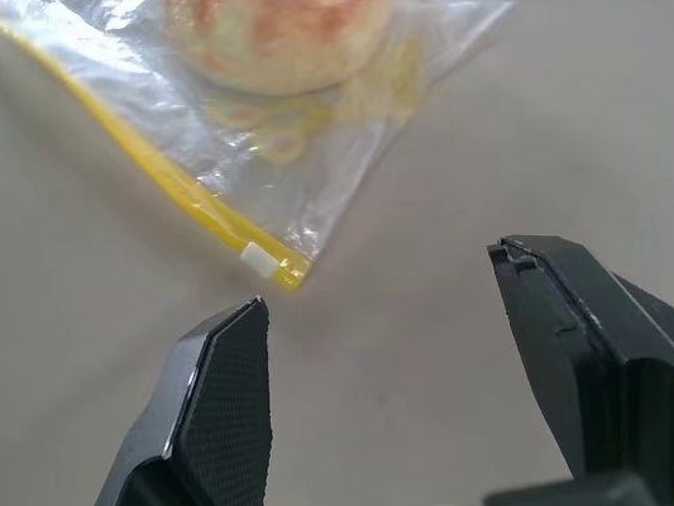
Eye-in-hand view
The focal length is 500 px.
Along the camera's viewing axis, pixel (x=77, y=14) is 211 millimetres out.
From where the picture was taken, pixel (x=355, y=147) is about 195 millimetres away.
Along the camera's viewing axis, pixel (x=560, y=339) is 65 millimetres out.
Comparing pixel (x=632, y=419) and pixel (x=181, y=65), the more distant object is pixel (x=181, y=65).
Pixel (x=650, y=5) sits 271 millimetres from the camera.
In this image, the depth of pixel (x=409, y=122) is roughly 205 millimetres.
